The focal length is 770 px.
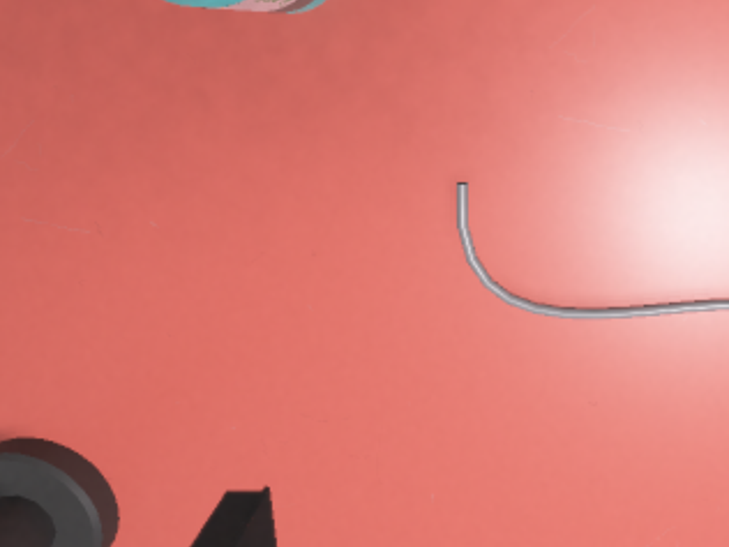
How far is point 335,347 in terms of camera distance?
42.7 centimetres

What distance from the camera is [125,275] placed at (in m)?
0.445

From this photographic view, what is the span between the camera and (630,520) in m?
0.413

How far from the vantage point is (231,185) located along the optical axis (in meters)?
0.414

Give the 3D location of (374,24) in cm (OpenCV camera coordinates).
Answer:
(0.7, -11.6, 37.1)

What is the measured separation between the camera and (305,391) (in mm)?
439

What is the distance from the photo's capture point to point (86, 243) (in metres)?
0.445

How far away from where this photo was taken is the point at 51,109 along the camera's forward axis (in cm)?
42.7

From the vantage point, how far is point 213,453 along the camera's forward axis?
1.529 ft

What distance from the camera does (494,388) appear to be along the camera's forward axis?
410mm
